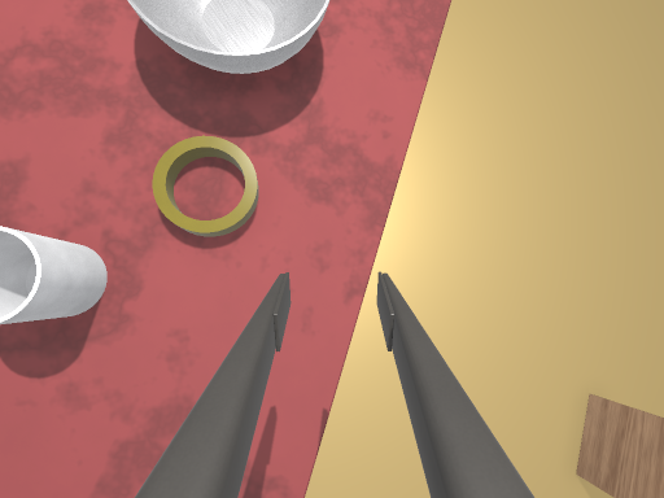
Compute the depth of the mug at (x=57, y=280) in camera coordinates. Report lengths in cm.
25.4
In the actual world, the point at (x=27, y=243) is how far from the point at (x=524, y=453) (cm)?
143.3
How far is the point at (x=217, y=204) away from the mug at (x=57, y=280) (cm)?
15.0
